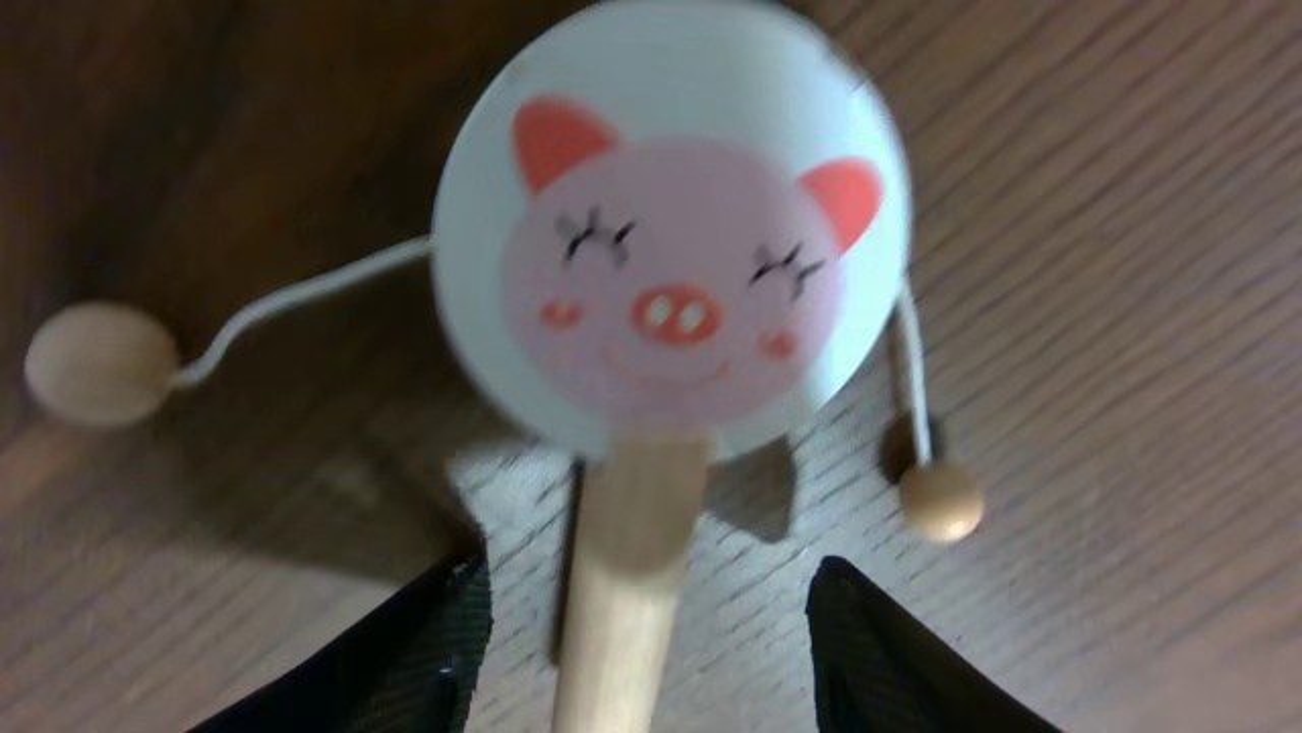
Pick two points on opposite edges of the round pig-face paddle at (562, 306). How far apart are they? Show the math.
Actual size: about 4.2 cm
Endpoints: (436, 231), (779, 434)
Size in pixels = sqrt((779 - 436)^2 + (434 - 231)^2) = 399 px
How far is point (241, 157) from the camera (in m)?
0.068
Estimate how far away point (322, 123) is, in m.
0.067
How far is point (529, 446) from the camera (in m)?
0.089
